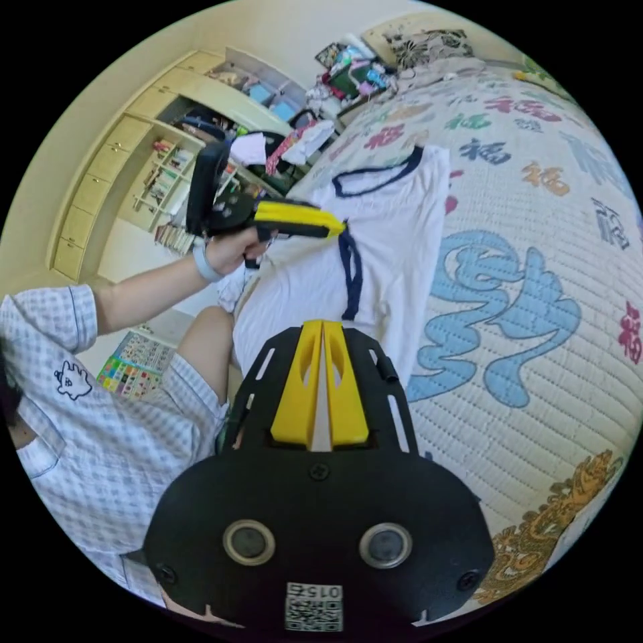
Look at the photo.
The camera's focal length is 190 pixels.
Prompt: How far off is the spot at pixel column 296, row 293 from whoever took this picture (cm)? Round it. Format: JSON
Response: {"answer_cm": 34}

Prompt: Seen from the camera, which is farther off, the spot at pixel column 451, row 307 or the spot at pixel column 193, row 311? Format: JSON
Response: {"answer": "spot at pixel column 193, row 311"}

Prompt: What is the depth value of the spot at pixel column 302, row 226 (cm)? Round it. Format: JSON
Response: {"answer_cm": 21}

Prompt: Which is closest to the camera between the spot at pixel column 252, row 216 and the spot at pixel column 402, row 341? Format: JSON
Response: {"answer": "spot at pixel column 402, row 341"}

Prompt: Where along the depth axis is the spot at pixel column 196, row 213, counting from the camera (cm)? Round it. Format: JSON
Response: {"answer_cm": 17}

